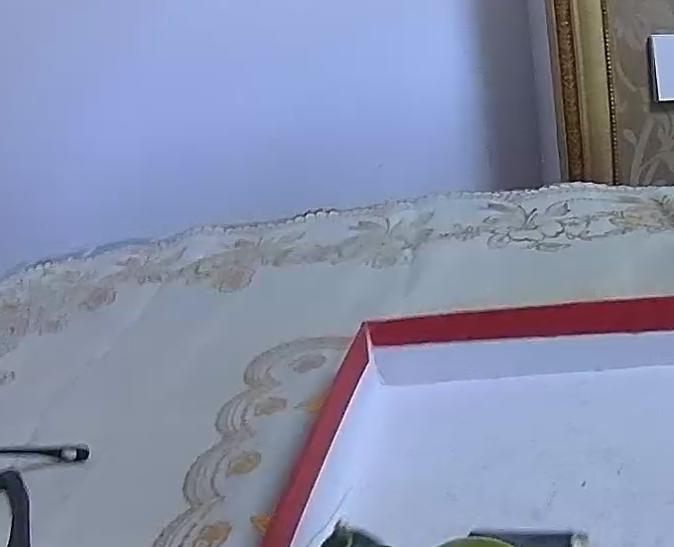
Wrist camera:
Along the camera's viewing axis, the spot at pixel (244, 258) is 62.2 centimeters out.
Taking the spot at pixel (191, 389) as the reference, the spot at pixel (557, 61) is farther away by 46.2 centimeters.
The spot at pixel (614, 82) lies at roughly 87.6 centimeters from the camera.
